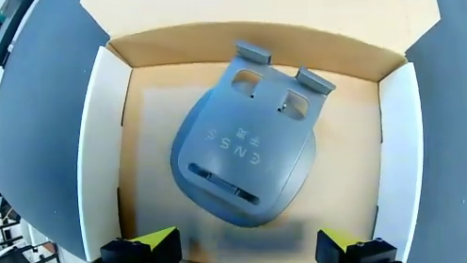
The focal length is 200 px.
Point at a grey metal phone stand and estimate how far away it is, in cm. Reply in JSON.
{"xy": [243, 160], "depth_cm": 10.0}
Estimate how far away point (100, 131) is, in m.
0.107
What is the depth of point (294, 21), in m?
0.082
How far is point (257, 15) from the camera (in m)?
0.081
